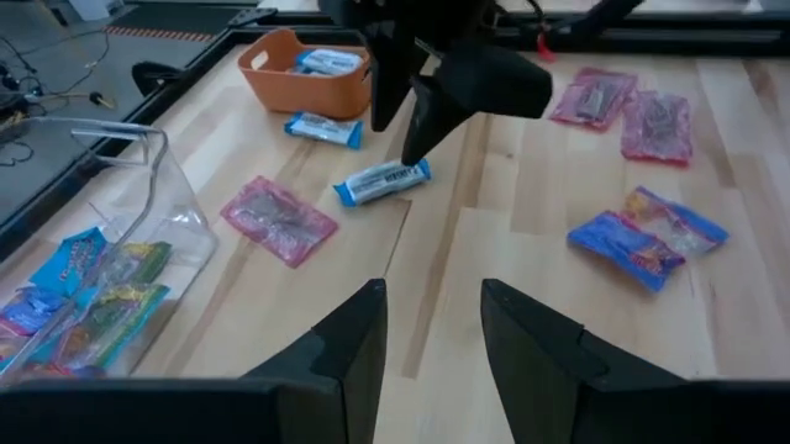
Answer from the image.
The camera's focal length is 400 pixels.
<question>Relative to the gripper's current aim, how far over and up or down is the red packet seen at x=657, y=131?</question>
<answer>9.4 inches to the right, 0.4 inches up</answer>
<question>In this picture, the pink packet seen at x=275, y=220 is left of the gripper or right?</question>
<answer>left</answer>
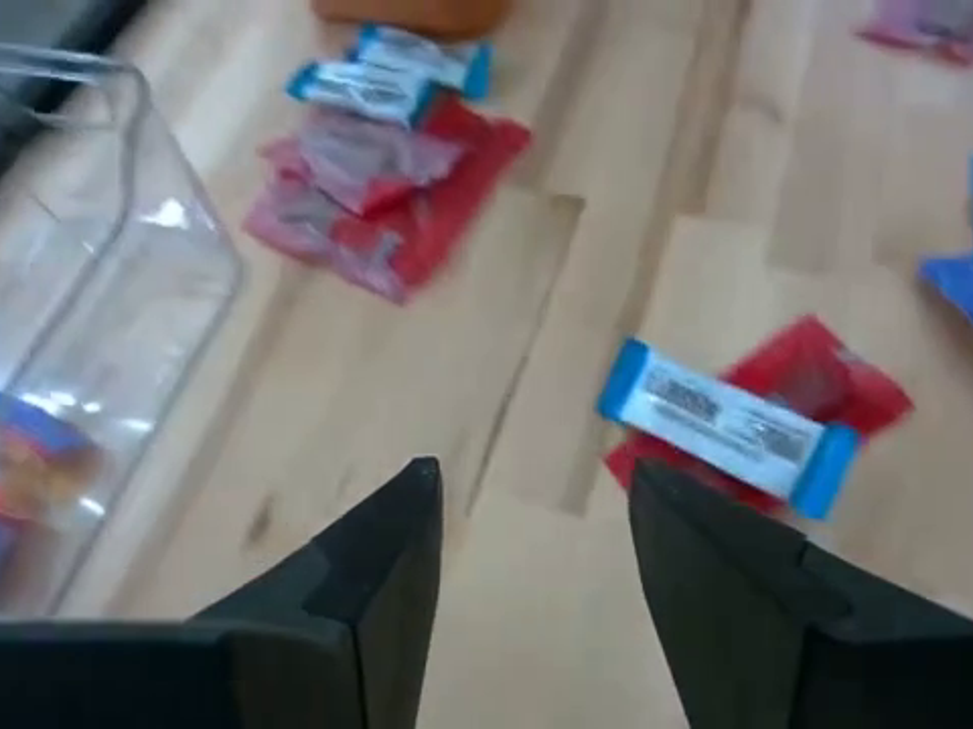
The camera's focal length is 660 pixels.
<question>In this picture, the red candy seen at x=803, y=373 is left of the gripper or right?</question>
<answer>right</answer>
